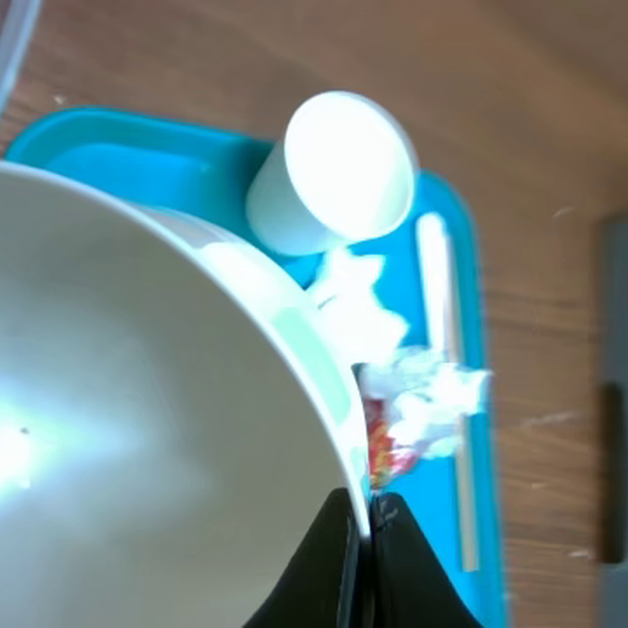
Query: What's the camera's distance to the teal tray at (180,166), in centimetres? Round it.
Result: ~32 centimetres
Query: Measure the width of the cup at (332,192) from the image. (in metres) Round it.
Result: ~0.07 metres
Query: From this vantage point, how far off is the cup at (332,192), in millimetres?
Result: ~313 millimetres
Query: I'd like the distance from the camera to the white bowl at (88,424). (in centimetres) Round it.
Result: ~15 centimetres
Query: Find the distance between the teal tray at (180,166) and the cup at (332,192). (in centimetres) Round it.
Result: ~9 centimetres
